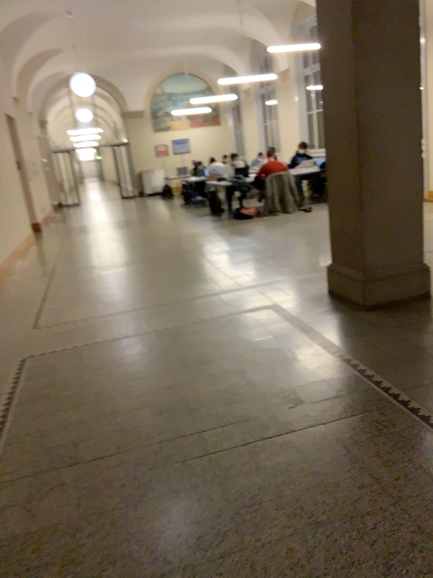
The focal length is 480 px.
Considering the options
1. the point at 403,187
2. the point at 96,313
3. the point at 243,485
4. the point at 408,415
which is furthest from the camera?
the point at 96,313

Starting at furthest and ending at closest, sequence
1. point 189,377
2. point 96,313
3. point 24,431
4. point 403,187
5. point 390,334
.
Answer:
1. point 96,313
2. point 403,187
3. point 390,334
4. point 189,377
5. point 24,431

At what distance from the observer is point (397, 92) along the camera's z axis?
11.6 feet

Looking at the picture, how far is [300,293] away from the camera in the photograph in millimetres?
4422

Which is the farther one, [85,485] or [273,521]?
[85,485]

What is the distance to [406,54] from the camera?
3.48 meters

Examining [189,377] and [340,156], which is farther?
[340,156]

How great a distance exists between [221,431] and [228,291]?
2429mm

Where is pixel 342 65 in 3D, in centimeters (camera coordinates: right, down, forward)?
(93, -159, 353)

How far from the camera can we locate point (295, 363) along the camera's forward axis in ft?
10.1

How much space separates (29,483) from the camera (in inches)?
88.0

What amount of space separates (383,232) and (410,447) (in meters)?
2.03

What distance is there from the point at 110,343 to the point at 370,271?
2.14 metres

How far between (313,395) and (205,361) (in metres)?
0.88

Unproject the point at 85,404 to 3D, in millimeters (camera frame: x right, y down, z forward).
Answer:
(-780, 729, 2904)

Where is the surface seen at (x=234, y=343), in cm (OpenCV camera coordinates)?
(14, 44, 354)

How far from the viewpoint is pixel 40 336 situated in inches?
165

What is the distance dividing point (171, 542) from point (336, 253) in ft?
9.63

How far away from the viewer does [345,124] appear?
11.9ft

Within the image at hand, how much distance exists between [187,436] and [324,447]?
683mm

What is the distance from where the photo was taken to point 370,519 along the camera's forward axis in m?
1.76

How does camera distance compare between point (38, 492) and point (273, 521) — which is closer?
point (273, 521)

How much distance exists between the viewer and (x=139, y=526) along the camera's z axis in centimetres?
188
